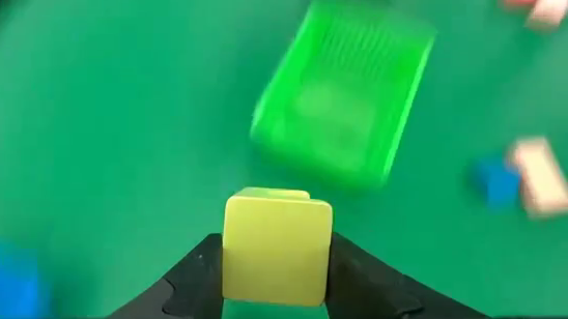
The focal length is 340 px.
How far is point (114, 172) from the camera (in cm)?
30.2
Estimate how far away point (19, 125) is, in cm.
31.6
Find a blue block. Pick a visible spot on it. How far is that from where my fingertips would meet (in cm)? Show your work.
Where the fingertips would meet: pixel (270, 248), depth: about 11.0 cm
Blue block: pixel (498, 176), depth: about 29.4 cm
Forward = object depth - fingertip depth = 29.4 - 11.0 = 18.4 cm
Right of the fingertips: about 22.0 cm
Down from the fingertips: about -3.1 cm
Straight-line distance = sqrt(forward^2 + right^2 + down^2) = sqrt(18.4^2 + 22.0^2 + (-3.1)^2) = 28.8 cm
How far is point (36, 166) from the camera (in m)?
0.303
